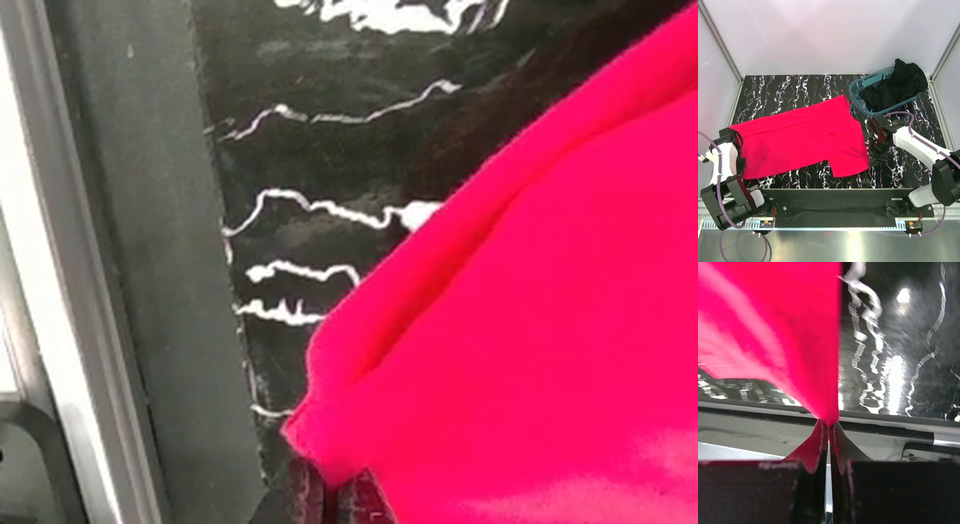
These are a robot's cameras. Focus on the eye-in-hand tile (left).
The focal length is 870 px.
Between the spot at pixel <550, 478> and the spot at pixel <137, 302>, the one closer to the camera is the spot at pixel <550, 478>.
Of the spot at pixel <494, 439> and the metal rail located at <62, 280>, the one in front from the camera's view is the spot at pixel <494, 439>.
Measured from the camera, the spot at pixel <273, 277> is 19.7 centimeters away.
